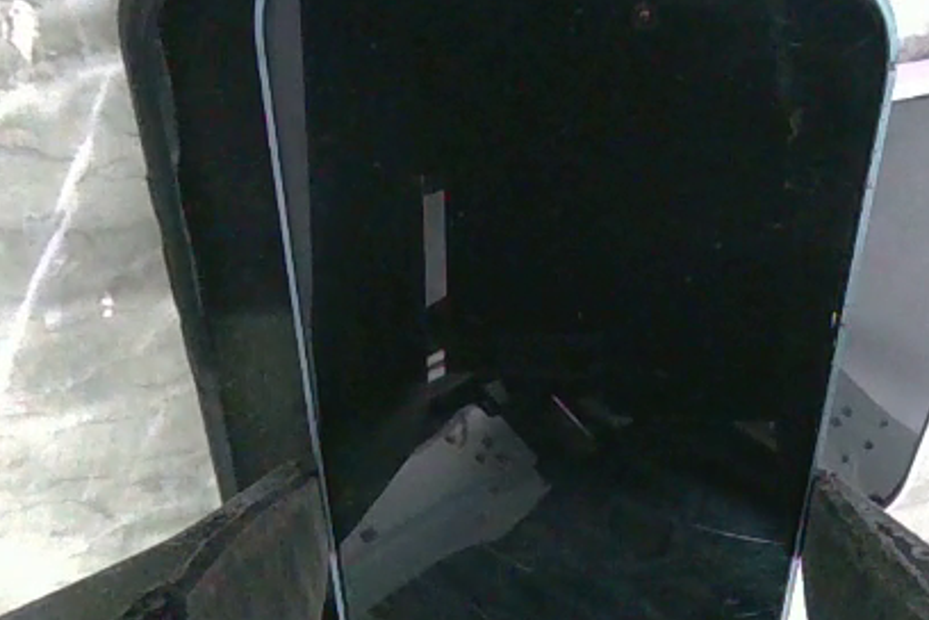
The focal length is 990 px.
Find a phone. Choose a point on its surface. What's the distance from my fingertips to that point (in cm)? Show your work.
Where the fingertips would meet: pixel (571, 486), depth ≈ 14.9 cm
Phone: pixel (577, 101), depth ≈ 11.5 cm
Ahead = object depth − fingertip depth = 11.5 − 14.9 = -3.4 cm
Right of the fingertips ≈ 0.2 cm
Down from the fingertips ≈ -4.9 cm
Distance = √(ahead² + right² + down²) = √((-3.4)² + 0.2² + (-4.9)²) = 6.0 cm
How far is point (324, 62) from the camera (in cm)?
10.9
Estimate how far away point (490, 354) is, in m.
0.13
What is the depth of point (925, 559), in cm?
10.5
